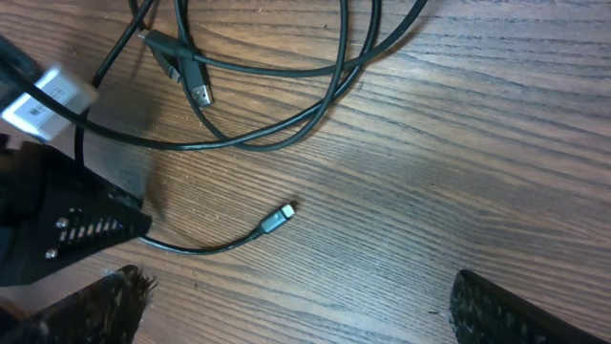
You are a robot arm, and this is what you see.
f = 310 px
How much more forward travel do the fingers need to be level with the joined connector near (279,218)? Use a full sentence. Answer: Looking down the gripper's axis, the fingertips are behind the joined connector near (279,218) by 10.4 centimeters.
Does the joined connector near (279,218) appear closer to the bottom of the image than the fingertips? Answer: No.
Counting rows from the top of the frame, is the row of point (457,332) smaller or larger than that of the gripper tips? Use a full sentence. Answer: The row number is larger for point (457,332).
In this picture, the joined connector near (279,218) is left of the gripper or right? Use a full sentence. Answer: Relative to the gripper, the joined connector near (279,218) is on the left.
